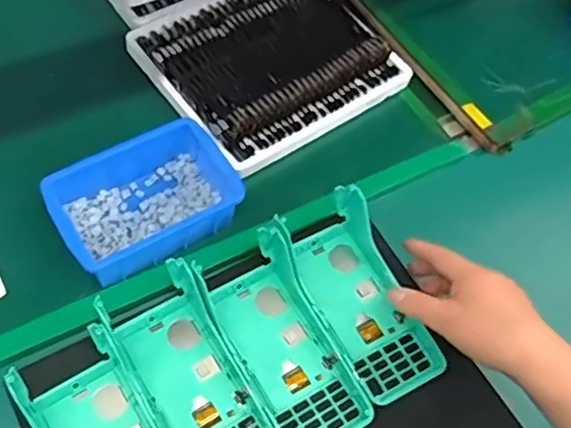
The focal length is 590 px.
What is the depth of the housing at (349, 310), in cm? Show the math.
Opposite edges: (334, 191), (430, 381)
Actual size ≈ 17.7 cm
Size in pixels = √((430 - 334)² + (381 - 191)²) = 213 px
Distance = focal length · actual size / size in pixels = 590 · 17.7 / 213 = 49.0 cm
